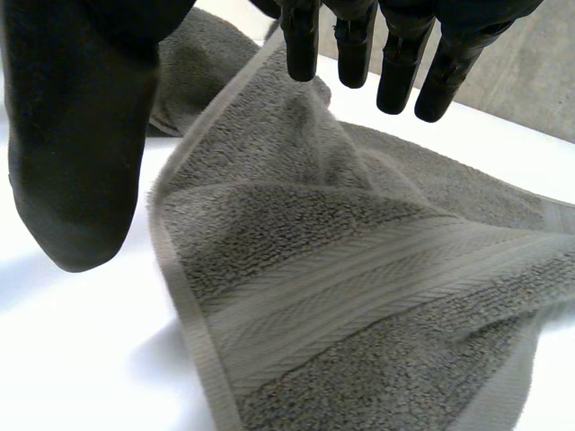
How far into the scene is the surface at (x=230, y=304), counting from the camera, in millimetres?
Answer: 143 mm
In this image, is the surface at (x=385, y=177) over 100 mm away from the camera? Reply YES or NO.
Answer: YES
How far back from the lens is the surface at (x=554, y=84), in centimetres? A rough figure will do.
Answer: 62 cm
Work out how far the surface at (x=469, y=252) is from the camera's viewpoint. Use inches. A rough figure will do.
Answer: 7 in
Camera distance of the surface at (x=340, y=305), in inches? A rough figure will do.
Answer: 6 in
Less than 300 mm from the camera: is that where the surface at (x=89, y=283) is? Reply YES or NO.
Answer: YES
